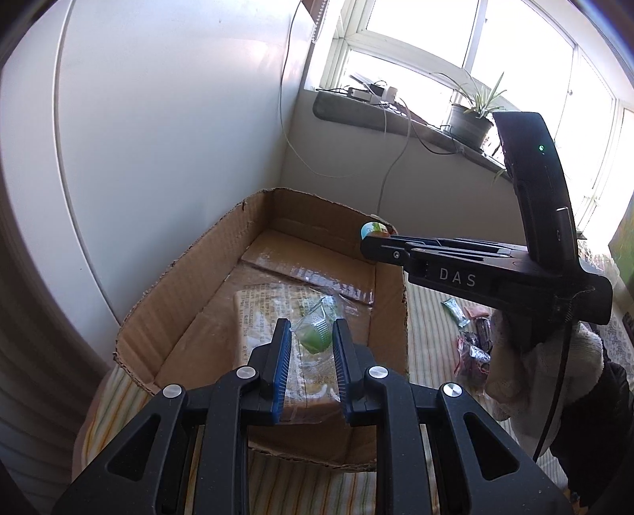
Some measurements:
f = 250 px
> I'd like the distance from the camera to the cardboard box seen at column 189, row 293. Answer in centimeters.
approximately 17.6 centimeters
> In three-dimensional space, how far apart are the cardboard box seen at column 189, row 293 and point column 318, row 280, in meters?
approximately 0.134 meters
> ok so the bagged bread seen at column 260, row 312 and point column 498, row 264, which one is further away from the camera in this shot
the bagged bread seen at column 260, row 312
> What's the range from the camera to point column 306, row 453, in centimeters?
approximately 12.6 centimeters
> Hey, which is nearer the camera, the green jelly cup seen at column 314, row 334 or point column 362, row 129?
the green jelly cup seen at column 314, row 334
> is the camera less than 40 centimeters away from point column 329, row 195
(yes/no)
no
